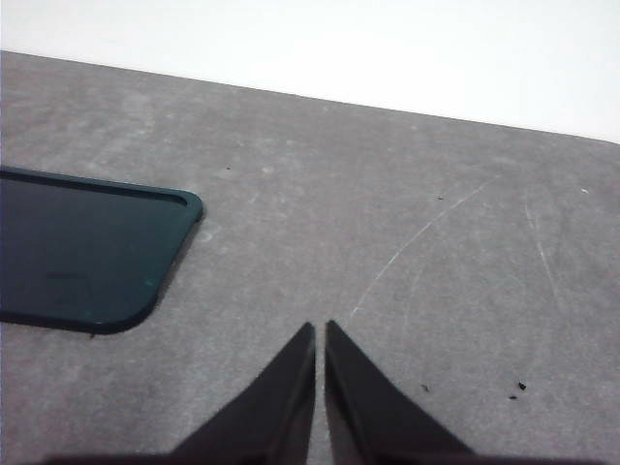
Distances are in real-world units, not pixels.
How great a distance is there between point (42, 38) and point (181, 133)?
13.12 inches

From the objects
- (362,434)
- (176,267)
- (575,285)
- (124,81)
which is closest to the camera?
(362,434)

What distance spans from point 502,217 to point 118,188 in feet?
1.200

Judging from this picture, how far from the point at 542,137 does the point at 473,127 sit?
0.112 meters

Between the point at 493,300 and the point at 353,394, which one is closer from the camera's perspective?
the point at 353,394

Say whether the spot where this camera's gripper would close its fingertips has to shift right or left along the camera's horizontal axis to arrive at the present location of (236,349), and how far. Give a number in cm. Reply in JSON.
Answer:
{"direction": "left", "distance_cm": 4.9}

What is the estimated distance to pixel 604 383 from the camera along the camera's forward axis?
277 millimetres

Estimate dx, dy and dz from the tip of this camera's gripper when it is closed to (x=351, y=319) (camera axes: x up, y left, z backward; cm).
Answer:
(-3.0, -2.2, -17.1)

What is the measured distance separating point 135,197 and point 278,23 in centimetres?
37.4

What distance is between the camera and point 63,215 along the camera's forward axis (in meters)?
0.339

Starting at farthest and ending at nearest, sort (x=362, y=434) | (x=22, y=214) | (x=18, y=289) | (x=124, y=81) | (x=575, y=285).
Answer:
(x=124, y=81), (x=575, y=285), (x=22, y=214), (x=18, y=289), (x=362, y=434)

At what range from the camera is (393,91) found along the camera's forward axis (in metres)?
0.663

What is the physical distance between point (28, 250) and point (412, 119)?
0.533 metres

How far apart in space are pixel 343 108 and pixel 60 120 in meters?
0.378

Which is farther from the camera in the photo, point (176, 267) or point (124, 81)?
point (124, 81)

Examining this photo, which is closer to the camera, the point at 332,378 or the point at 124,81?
the point at 332,378

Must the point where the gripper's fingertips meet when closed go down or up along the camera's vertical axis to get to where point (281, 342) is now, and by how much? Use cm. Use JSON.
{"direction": "down", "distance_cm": 3.9}

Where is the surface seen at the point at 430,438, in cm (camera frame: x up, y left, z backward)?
(-3.3, -1.8, -6.9)

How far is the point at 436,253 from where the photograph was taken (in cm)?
37.4

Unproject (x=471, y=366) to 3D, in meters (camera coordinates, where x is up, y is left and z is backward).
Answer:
(-0.084, -0.096, -0.274)

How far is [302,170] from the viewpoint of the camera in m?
0.470

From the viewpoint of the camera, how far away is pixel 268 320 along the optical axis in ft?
0.927

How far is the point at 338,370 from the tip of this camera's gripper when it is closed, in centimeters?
3.1

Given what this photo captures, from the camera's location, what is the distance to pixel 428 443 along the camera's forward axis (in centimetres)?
6.8

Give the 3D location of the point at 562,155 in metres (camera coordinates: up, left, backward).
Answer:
(0.108, -0.348, -0.625)

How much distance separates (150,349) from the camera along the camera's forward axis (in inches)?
9.91

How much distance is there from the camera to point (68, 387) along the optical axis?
224mm
